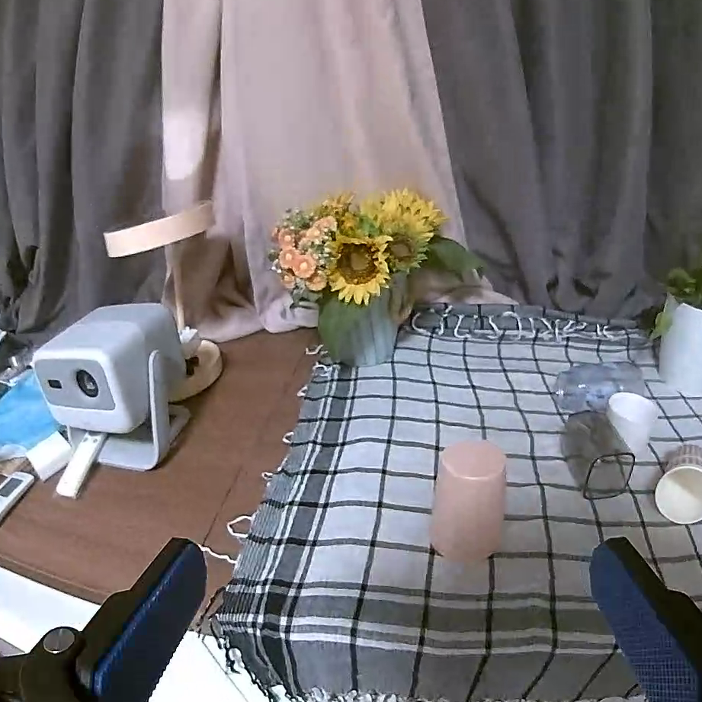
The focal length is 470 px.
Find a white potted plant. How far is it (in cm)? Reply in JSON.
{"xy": [701, 318], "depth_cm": 59.2}
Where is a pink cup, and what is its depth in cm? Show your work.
Pixel: (469, 495)
Edges: (433, 496), (504, 504)
Size in pixels = √((504 - 433)² + (504 - 496)²) = 71 px
Actual size ≈ 6.4 cm
Depth = focal length × actual size / size in pixels = 470 × 6.4 / 71 = 42.4 cm
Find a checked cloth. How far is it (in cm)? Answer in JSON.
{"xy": [341, 601], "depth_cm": 39.9}
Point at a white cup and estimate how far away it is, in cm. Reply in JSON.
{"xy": [629, 411], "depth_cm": 53.6}
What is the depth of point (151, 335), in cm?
51.7
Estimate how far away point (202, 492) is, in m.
0.522
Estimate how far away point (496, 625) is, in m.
0.374
